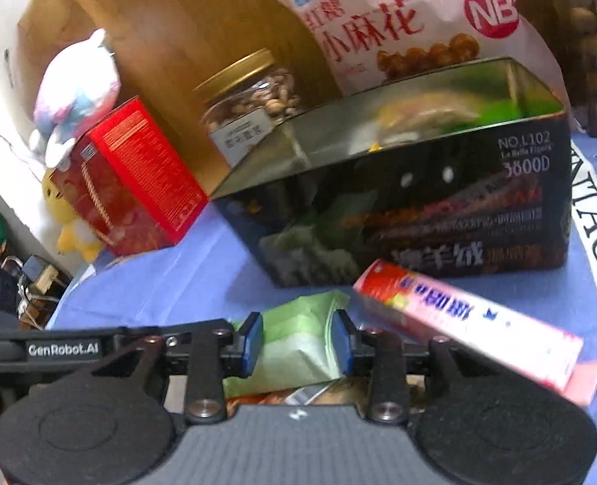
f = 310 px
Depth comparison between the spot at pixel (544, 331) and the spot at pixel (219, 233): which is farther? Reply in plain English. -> I think the spot at pixel (219, 233).
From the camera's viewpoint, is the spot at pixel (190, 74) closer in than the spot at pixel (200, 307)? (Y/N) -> N.
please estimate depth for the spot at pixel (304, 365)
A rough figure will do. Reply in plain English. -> Depth: 114 mm.
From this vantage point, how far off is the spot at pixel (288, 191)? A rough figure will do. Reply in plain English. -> About 162 mm.
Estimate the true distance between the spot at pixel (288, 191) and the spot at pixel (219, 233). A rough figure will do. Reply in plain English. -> Approximately 187 mm.
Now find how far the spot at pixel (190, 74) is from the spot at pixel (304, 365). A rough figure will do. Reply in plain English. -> About 372 mm apart.
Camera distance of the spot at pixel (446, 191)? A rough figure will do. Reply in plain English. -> It's roughly 126 mm from the lens.
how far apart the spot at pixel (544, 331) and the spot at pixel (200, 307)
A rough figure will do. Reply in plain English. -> roughly 238 mm
